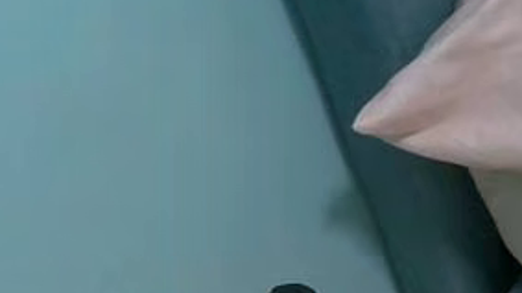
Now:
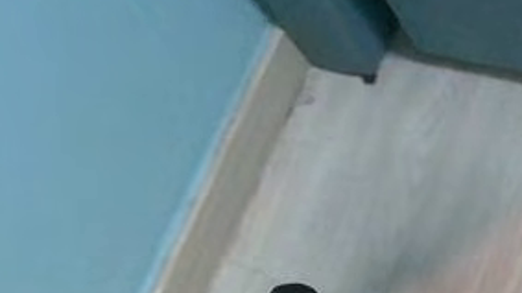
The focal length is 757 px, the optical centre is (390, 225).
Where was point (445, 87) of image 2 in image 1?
out of view
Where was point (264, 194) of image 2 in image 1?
out of view
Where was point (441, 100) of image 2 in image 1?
out of view
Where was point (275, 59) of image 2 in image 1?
out of view
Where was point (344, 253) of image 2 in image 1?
out of view
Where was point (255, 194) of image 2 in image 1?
out of view
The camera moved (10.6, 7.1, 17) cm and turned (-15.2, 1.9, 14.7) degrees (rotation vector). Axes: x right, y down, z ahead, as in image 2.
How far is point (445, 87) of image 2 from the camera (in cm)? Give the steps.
Match in image 1: out of view, so can't triangulate
Depth: about 70.5 cm
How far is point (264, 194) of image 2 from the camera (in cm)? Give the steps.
Match in image 1: out of view, so can't triangulate
Depth: about 73.5 cm
